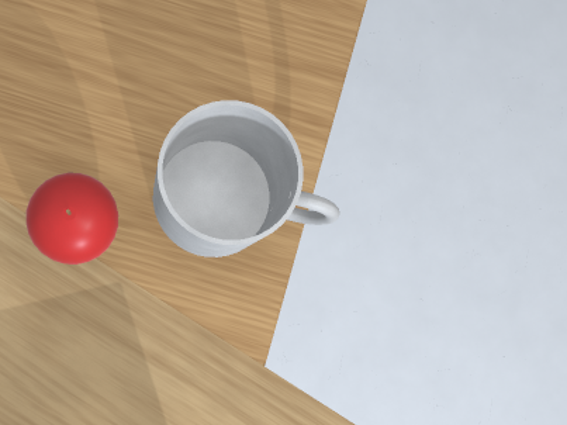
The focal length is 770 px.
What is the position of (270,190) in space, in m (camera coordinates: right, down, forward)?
(-0.010, -0.016, 0.573)

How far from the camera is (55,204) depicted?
0.494 metres

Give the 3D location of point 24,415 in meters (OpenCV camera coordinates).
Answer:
(-0.184, 0.146, 0.527)

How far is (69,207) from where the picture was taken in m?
0.495

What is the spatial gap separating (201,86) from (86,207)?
144 millimetres

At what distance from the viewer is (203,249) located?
1.702ft

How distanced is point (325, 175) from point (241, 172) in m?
0.680

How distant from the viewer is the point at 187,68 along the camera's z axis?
0.584 meters

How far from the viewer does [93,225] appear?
0.500 m

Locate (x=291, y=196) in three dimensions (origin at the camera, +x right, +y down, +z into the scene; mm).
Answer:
(5, -10, 488)

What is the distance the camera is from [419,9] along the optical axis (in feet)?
4.322

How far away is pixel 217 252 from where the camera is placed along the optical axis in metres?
0.526

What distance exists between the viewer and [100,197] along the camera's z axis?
1.666ft

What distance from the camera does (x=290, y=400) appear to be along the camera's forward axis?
0.566 metres
